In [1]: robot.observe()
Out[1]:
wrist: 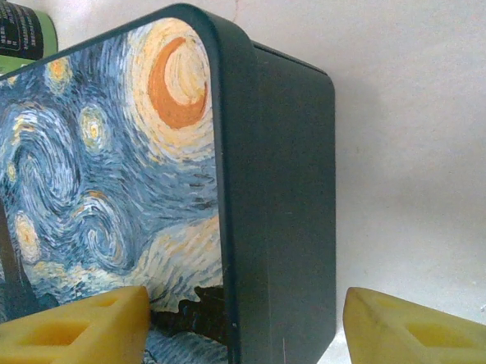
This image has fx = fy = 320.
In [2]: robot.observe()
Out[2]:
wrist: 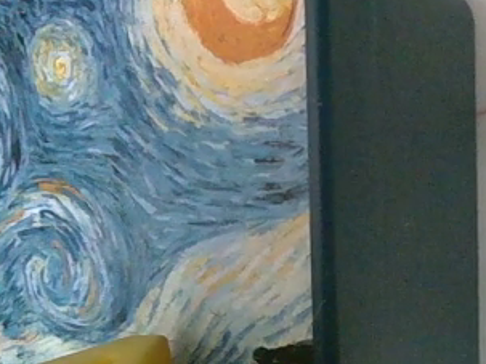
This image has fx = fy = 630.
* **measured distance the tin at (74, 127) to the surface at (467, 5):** 8.7 centimeters
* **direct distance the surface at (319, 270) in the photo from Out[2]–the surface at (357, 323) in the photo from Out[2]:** 1.1 centimeters
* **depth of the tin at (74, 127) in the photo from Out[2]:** 10.7 centimeters
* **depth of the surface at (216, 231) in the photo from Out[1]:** 7.2 centimeters
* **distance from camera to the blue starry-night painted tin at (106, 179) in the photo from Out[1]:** 9.7 centimeters
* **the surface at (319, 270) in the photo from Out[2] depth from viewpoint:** 7.8 centimeters
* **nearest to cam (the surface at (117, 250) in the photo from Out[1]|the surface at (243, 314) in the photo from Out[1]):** the surface at (243, 314) in the photo from Out[1]
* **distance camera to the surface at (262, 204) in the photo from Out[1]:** 7.9 centimeters
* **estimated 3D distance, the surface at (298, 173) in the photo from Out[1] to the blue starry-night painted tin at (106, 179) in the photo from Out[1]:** 5.8 centimeters
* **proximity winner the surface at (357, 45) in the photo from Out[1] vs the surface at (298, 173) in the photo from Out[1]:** the surface at (298, 173) in the photo from Out[1]
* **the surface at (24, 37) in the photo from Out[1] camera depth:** 22.6 centimeters
